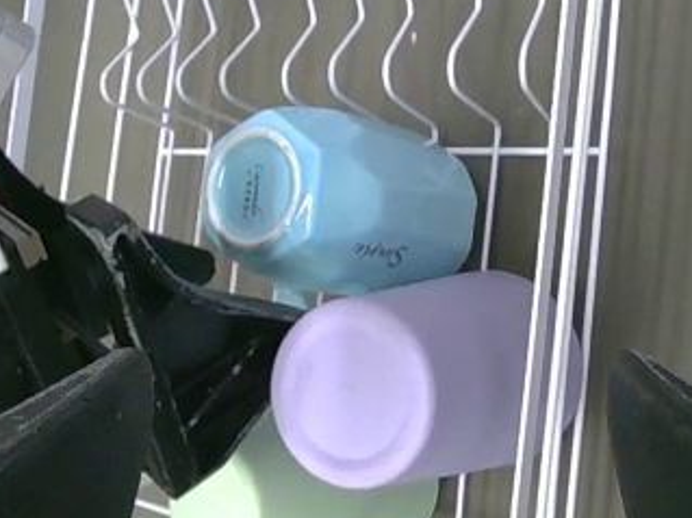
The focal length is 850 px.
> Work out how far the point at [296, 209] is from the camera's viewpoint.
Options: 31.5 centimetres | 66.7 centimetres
31.5 centimetres
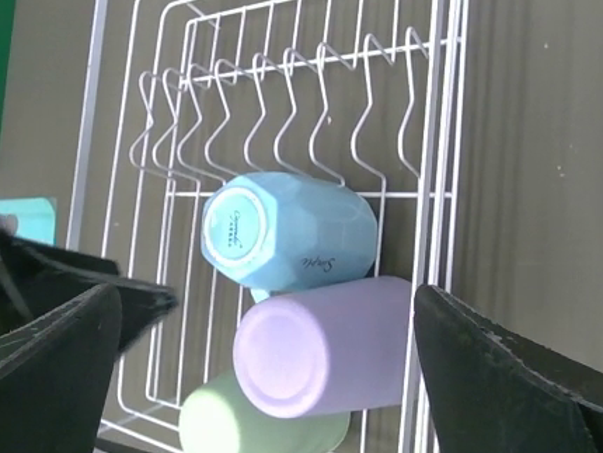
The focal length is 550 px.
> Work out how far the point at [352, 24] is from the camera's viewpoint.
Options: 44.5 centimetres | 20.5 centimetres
44.5 centimetres
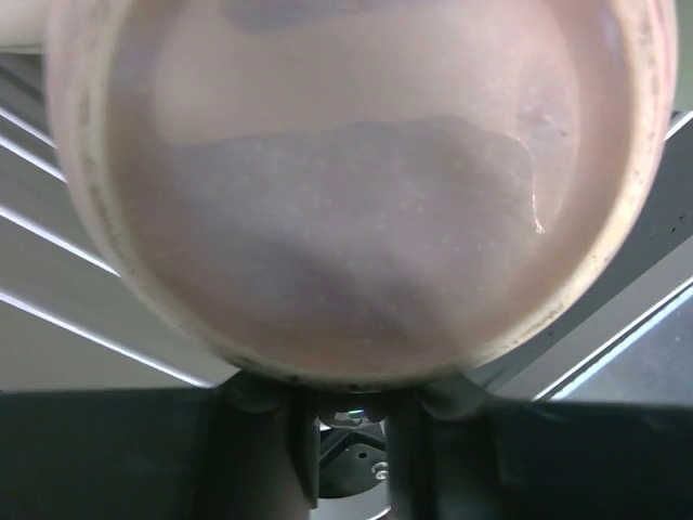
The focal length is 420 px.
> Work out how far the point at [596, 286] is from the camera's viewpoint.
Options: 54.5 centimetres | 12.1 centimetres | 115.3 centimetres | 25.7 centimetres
25.7 centimetres
